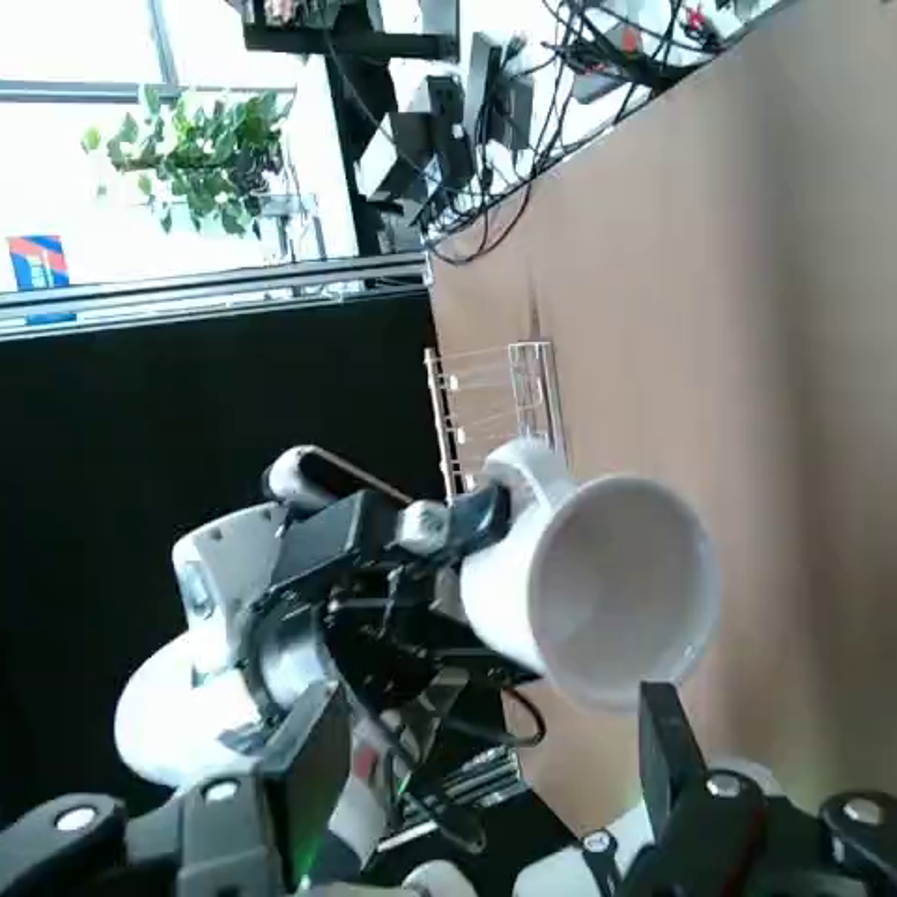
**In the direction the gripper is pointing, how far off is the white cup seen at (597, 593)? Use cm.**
13.9 cm

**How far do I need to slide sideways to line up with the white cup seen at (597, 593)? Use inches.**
right by 1.3 in

